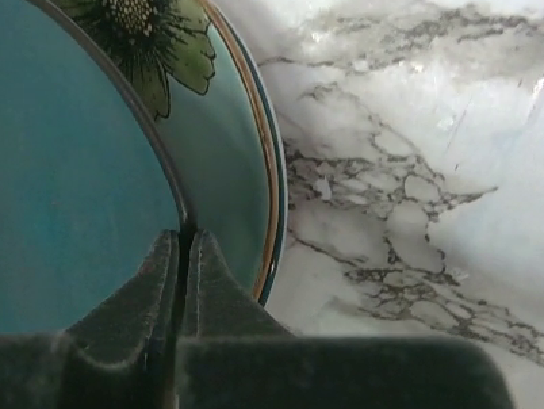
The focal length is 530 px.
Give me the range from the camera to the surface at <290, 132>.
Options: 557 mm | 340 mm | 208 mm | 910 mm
208 mm
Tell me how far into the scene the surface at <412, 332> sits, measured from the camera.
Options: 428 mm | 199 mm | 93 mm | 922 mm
199 mm
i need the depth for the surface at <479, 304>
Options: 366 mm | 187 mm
187 mm
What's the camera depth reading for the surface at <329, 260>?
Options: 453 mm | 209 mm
209 mm
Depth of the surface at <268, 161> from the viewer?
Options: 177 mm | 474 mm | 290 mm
177 mm
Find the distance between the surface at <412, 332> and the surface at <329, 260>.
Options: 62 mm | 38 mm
38 mm
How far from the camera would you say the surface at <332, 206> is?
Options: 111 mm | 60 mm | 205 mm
205 mm
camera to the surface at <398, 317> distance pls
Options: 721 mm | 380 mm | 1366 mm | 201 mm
201 mm
